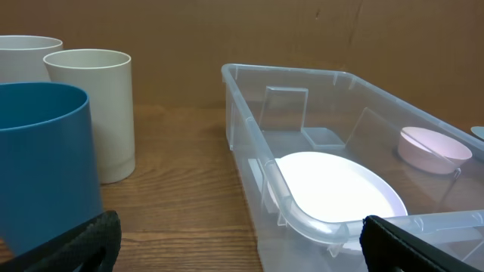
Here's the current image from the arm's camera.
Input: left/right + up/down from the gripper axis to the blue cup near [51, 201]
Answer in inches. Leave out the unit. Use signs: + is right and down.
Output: [-6.0, 2.4]
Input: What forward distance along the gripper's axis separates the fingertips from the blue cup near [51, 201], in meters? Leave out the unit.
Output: 0.081
